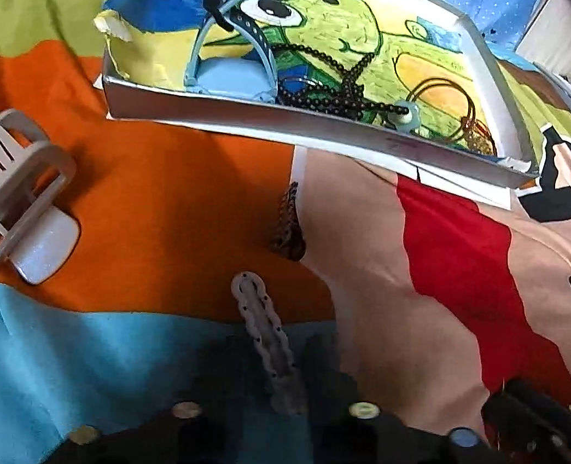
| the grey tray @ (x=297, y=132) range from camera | 0.206 meters |
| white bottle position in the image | no white bottle in this image |
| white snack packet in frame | no |
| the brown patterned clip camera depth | 0.166 meters |
